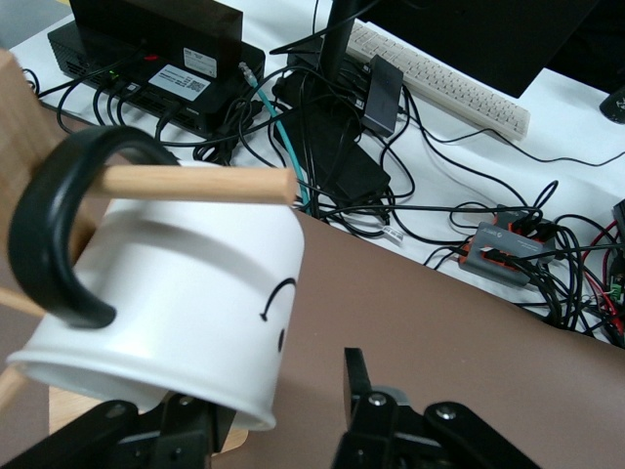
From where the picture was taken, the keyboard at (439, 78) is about 734 millimetres away.
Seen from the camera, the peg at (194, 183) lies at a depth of 101 millimetres.
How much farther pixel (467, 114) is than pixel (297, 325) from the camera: 286 millimetres.
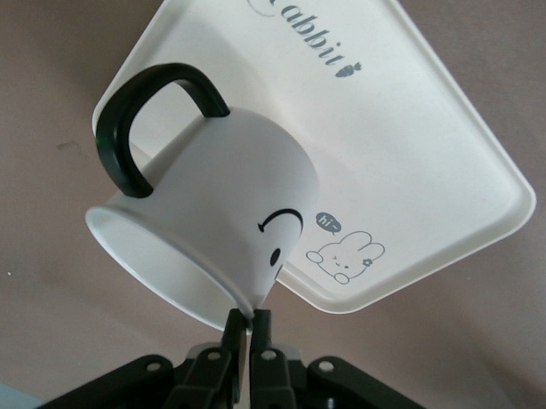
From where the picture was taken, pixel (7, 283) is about 400 millimetres away.
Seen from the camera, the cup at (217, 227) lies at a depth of 134 millimetres.
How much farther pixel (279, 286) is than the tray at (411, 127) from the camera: 113 millimetres.
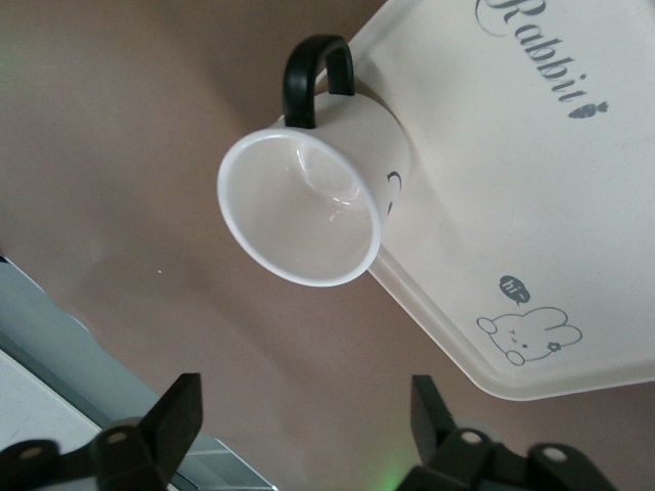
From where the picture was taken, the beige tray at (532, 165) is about 233 millimetres away.
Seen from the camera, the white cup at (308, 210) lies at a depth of 271 millimetres.
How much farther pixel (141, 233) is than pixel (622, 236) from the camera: 185 millimetres.
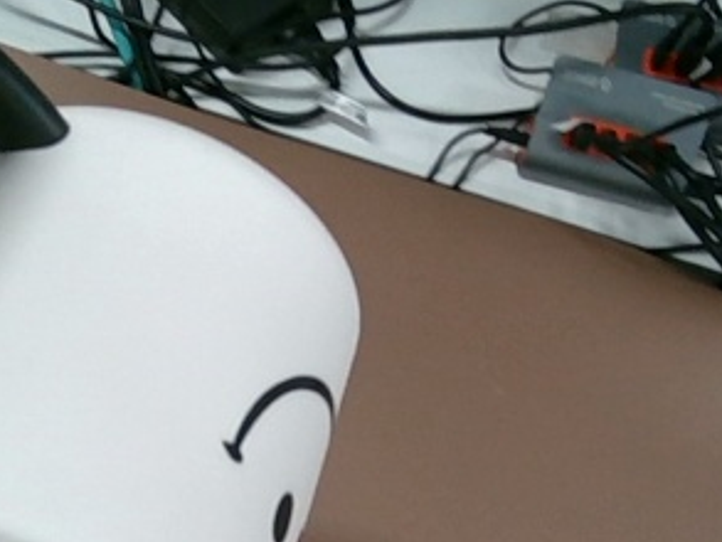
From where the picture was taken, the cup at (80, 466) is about 113 millimetres away.
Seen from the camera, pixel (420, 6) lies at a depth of 618 millimetres.
